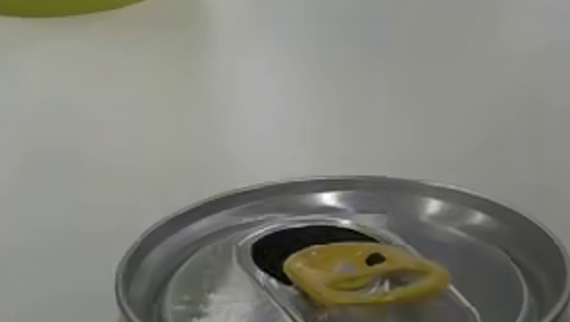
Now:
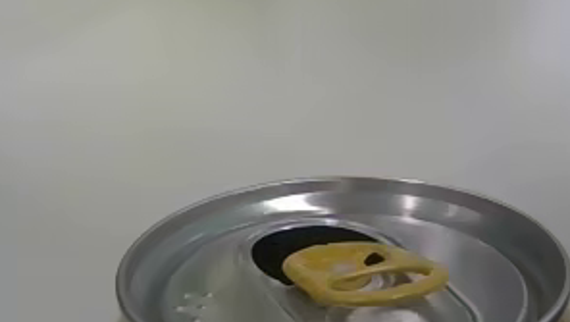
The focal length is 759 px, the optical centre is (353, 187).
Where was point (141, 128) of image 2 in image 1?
[11, 157]
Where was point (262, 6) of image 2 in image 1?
[181, 39]
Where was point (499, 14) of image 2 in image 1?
[458, 21]
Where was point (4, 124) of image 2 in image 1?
out of view
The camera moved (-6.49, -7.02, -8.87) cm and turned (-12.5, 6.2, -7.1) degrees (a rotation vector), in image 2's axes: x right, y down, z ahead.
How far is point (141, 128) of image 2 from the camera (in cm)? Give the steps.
Match in image 1: (11, 157)
Lens distortion: small
Without the rotation = (11, 157) rotated by (12.5, -6.2, 7.1) degrees = (-92, -72)
Parallax in x = -92 − 141 = -233 px
Pixels from centre = -92 − 353 = -445 px
Depth = (focal length × move right − pixels from centre × move ahead) / parallax = (759 × (-6.49) − (-445) × (-8.87)) / (-233) = (-4925.91 − 3947.15) / (-233) = -8873.06 / (-233) = 38.1 cm
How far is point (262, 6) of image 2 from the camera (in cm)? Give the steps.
Match in image 1: (181, 39)
Lens distortion: small
Without the rotation = (181, 39) rotated by (12.5, -6.2, 7.1) degrees = (108, -180)
Parallax in y = -180 − 6 = -186 px
Pixels from centre = -180 − 187 = -367 px
Depth = (focal length × move down − pixels from centre × move ahead) / parallax = (759 × (-7.02) − (-367) × (-8.87)) / (-186) = (-5328.18 − 3255.29) / (-186) = -8583.47 / (-186) = 46.1 cm
